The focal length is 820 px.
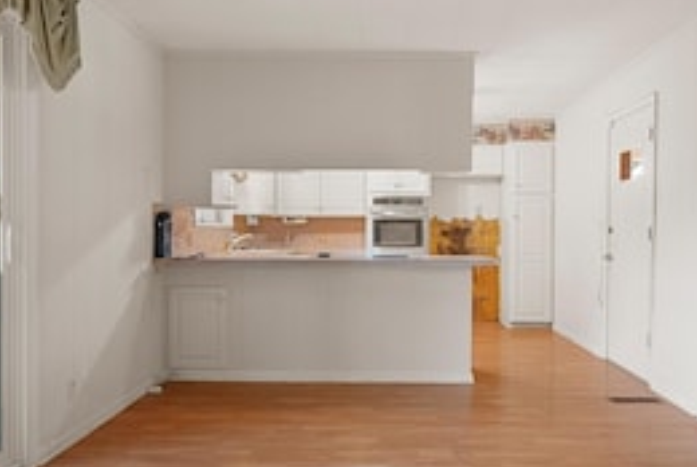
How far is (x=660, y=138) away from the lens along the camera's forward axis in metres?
6.44

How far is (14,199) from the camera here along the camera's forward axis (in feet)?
13.9

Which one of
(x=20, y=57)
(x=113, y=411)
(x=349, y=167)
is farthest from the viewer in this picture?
(x=349, y=167)

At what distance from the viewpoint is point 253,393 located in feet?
21.0

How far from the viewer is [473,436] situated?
16.5 ft

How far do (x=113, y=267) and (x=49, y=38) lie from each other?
1.93m

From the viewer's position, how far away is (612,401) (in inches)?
235

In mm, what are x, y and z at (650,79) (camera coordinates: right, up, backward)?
(2537, 1292, -6693)

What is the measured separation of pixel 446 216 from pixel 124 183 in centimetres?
500

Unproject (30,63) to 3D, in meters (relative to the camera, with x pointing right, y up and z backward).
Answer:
(-1.66, 0.90, -4.40)

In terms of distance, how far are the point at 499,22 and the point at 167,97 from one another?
2.95 m

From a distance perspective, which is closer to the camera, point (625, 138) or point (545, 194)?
point (625, 138)

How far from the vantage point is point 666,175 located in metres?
6.32

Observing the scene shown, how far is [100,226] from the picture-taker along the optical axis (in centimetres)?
549

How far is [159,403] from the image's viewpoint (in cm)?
602

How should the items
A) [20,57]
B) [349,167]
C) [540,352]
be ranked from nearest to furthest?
[20,57], [349,167], [540,352]

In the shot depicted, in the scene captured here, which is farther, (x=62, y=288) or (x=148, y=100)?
(x=148, y=100)

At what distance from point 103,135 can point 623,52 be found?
4.25m

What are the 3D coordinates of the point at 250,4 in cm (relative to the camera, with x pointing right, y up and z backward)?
(-64, 154, -551)

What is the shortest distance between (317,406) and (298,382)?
3.23 ft

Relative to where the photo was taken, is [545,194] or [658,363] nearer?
[658,363]

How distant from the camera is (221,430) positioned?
5206mm

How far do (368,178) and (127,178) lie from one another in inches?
86.8
